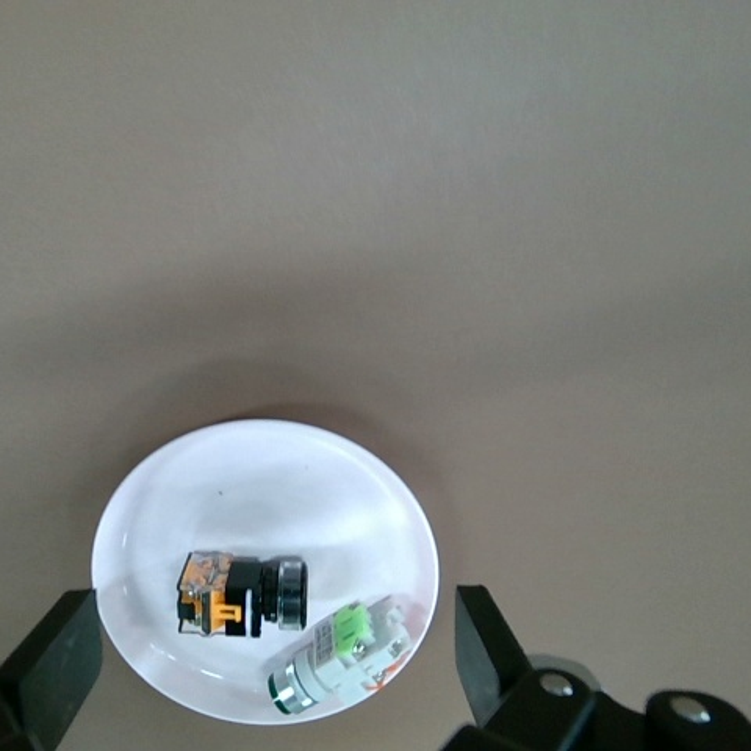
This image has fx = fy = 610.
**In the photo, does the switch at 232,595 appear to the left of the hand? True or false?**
true

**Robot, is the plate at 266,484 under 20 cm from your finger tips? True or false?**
true

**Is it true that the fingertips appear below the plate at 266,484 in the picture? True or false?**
true

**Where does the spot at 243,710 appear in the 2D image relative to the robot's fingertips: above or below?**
below

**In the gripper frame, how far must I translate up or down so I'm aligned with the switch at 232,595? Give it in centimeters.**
6.5 down

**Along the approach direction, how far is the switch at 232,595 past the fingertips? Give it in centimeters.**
13.3

